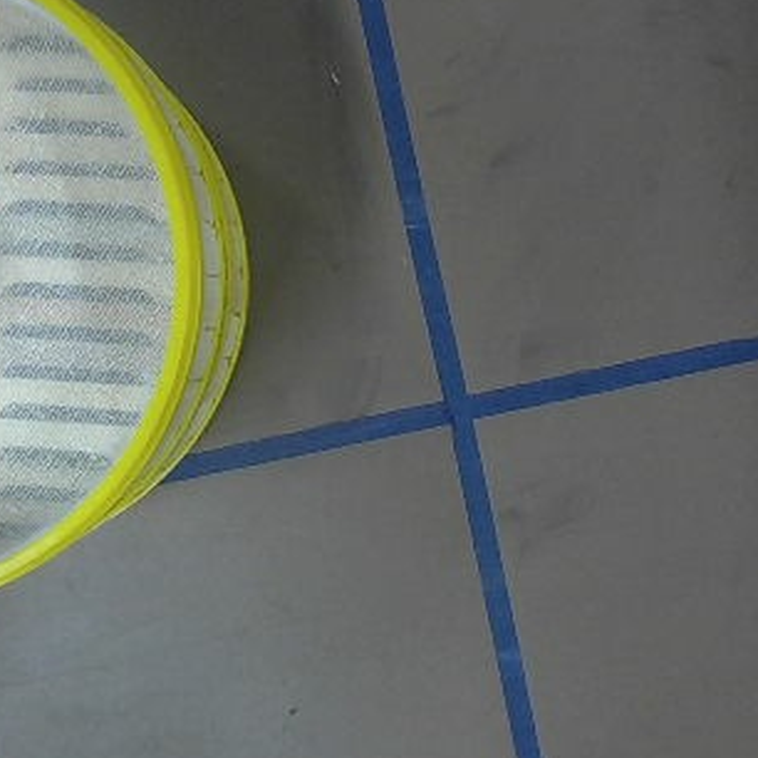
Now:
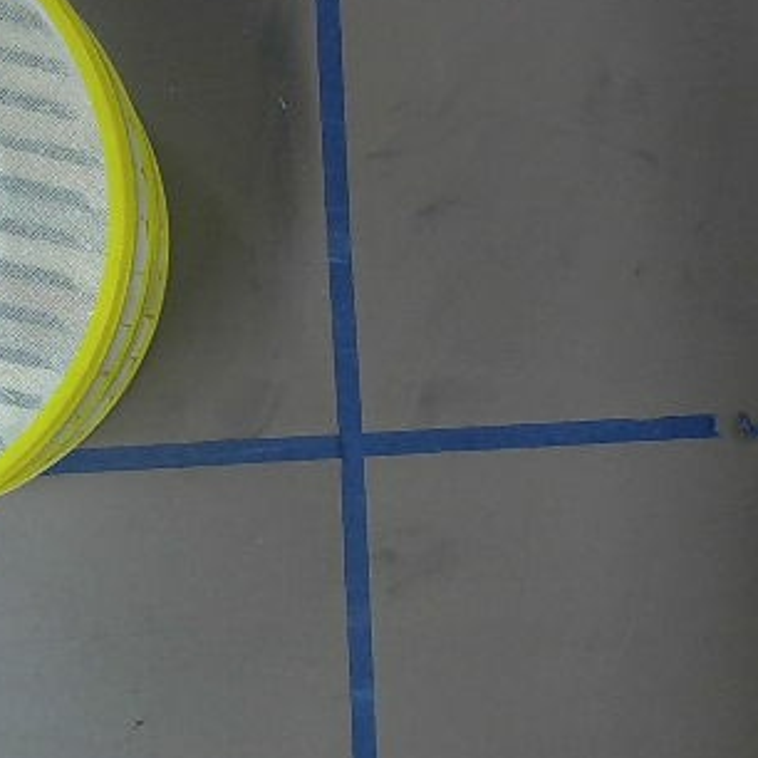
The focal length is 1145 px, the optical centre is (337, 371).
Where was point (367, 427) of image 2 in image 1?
[472, 388]
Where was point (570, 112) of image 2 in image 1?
[631, 32]
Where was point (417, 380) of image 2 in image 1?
[514, 334]
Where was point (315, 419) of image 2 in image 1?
[419, 389]
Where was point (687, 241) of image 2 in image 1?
out of view
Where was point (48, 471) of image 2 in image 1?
[164, 482]
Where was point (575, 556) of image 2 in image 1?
[707, 487]
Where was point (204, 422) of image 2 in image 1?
[308, 409]
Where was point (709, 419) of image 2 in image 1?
out of view
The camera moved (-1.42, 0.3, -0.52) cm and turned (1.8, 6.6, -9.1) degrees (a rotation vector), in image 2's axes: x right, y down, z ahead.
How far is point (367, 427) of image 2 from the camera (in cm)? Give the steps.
Same point in image 1: (472, 388)
Lens distortion: small
Corrected for the turn = (472, 388) rotated by (-1.8, -6.6, 9.1) degrees = (333, 434)
Parallax in x = 333 - 367 = -34 px
Pixels from centre = 333 - 337 = -4 px
Depth = (focal length * move right - pixels from centre * move ahead) / parallax = (1145 * (-1.42) - (-4) * (-0.52)) / (-34) = (-1625.9 - 2.08) / (-34) = -1627.98 / (-34) = 47.9 cm
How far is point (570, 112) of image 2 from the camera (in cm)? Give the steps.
Same point in image 1: (631, 32)
Lens distortion: small
Corrected for the turn = (631, 32) rotated by (-1.8, -6.6, 9.1) degrees = (538, 117)
Parallax in x = 538 - 570 = -32 px
Pixels from centre = 538 - 337 = 201 px
Depth = (focal length * move right - pixels from centre * move ahead) / parallax = (1145 * (-1.42) - 201 * (-0.52)) / (-32) = (-1625.9 - (-104.52)) / (-32) = -1521.38 / (-32) = 47.5 cm
